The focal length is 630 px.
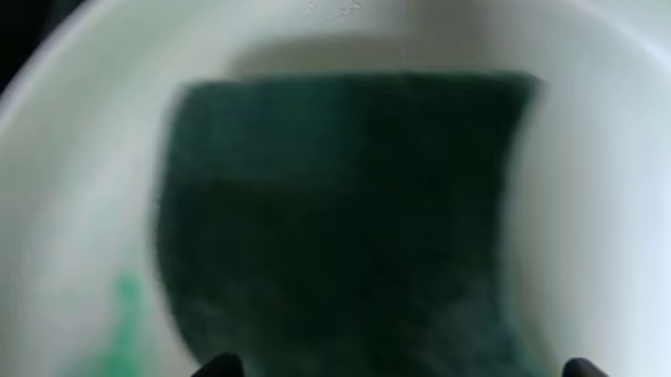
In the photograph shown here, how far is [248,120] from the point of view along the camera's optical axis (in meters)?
0.137

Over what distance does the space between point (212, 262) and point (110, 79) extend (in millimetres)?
43

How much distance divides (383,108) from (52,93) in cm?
6.7

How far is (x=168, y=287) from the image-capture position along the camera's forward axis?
0.134m

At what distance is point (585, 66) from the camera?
0.135 metres

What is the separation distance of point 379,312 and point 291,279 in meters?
0.019

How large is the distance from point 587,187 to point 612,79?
0.025 metres

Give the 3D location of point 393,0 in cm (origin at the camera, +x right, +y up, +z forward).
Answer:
(1.3, 4.2, 13.8)

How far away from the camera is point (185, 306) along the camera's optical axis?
0.133m

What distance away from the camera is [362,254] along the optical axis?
13.1 cm

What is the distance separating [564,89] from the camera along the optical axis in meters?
0.136

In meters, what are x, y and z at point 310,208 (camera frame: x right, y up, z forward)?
(-0.005, -0.004, 0.133)

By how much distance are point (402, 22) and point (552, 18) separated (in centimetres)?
3.4

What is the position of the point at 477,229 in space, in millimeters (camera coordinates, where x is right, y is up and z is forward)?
(31, -9, 132)

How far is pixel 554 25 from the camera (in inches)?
5.30

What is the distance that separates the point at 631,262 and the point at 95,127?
0.117 meters

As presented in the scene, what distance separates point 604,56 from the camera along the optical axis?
133mm

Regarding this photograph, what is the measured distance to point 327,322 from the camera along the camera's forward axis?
0.130 metres
